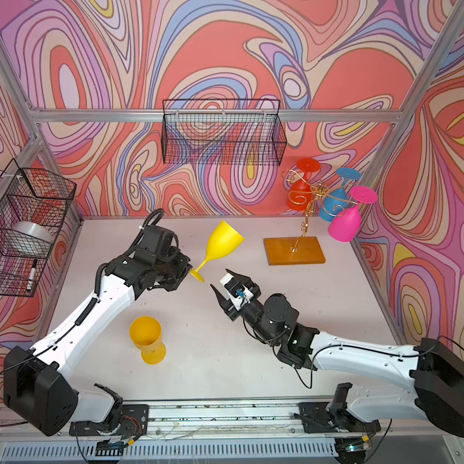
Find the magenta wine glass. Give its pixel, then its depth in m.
(339, 229), 0.935 m
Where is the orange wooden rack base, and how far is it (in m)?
(296, 250), 1.103 m
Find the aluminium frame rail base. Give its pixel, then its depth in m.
(253, 431), 0.738 m
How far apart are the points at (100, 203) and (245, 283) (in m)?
0.805
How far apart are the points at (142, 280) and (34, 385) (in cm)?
23.1
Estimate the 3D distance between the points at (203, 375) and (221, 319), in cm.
18.2
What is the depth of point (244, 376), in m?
0.822
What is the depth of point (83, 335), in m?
0.447
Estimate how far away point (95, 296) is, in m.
0.481
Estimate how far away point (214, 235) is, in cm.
77.5
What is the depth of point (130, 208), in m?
1.242
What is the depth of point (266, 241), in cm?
115.6
